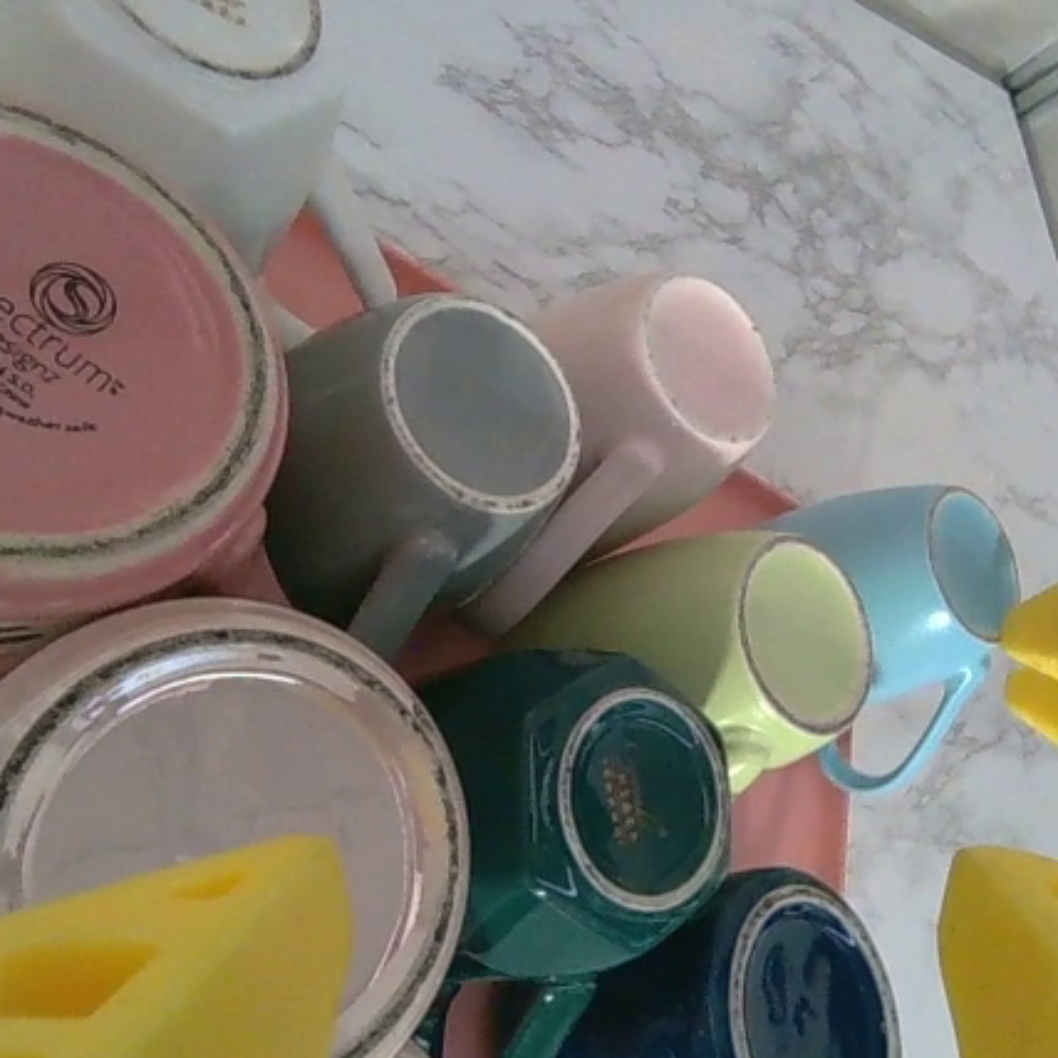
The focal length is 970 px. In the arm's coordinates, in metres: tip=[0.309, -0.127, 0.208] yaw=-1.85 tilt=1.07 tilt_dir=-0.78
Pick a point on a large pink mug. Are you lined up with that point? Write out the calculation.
Large pink mug: pixel (35, 348)
Going straight down, the gripper lands at: (321, 911)
Error right in the image ≈ -0.056 m
Error up in the image ≈ 0.079 m
Image right, in the arm's axes = (cos(yaw), sin(yaw)) = (cos(-1.85), sin(-1.85)) = (-0.276, -0.961)
Image up, in the arm's axes = (-sin(yaw), cos(yaw)) = (0.961, -0.276)
Move = error right × image right + error up × image up = -0.056 × (-0.276, -0.961) + 0.079 × (0.961, -0.276) = (0.091, 0.032) m
New position = tip + move = (0.309, -0.127) + (0.091, 0.032) = (0.400, -0.095) m
Length of the move = √(0.091² + 0.032²) = 0.096 m
Lined up (within 0.02 m)? 0.096 ≥ 0.02, so no
